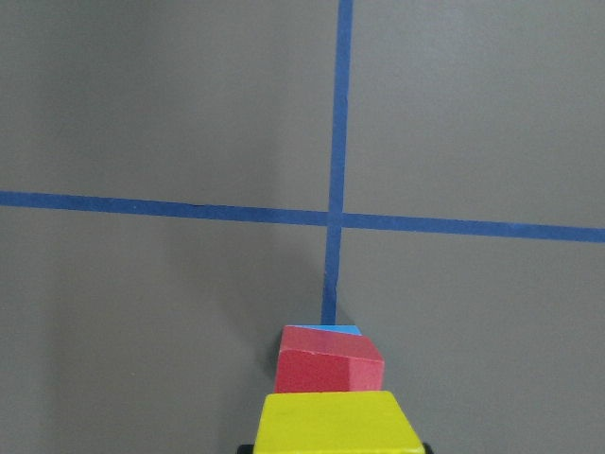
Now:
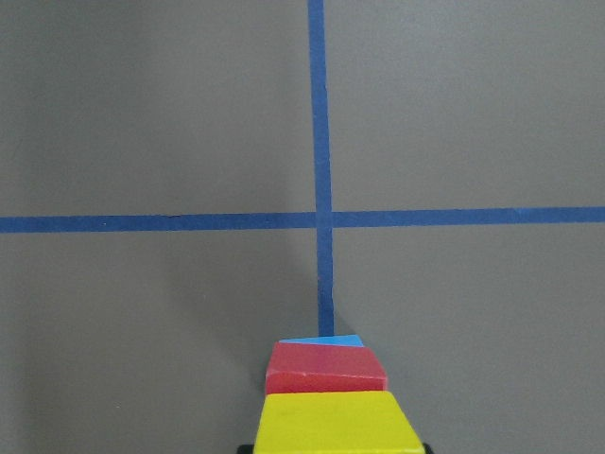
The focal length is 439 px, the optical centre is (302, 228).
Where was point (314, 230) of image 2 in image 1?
[325, 228]
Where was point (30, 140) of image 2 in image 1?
[73, 125]
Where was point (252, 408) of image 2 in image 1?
[256, 384]
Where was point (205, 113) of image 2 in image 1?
[235, 113]
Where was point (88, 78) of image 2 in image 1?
[130, 72]
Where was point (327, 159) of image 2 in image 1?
[342, 165]
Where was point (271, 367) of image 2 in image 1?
[283, 344]
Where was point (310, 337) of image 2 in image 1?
[313, 324]
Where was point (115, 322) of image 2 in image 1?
[138, 296]
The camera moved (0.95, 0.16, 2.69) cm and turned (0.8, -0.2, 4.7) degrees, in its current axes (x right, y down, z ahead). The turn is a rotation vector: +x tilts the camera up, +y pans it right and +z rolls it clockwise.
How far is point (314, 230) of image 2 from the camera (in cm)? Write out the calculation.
In image 1: (325, 228)
Lens distortion: small
Without the rotation = (325, 228) rotated by (-0.8, 0.2, -4.7) degrees = (327, 232)
Shift in x = 327 - 314 = 13 px
Pixels from centre = 327 - 302 = 25 px
Depth = (focal length × move right - pixels from centre × move ahead) / shift = (439 × 0.95 - 25 × 2.69) / 13 = (417.05 - 67.25) / 13 = 349.8 / 13 = 26.9 cm
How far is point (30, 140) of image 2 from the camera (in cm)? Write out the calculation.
In image 1: (73, 125)
Lens distortion: small
Without the rotation = (73, 125) rotated by (-0.8, 0.2, -4.7) degrees = (68, 151)
Shift in x = 68 - 30 = 38 px
Pixels from centre = 68 - 302 = -234 px
Depth = (focal length × move right - pixels from centre × move ahead) / shift = (439 × 0.95 - (-234) × 2.69) / 38 = (417.05 - (-629.46)) / 38 = 1046.51 / 38 = 27.5 cm
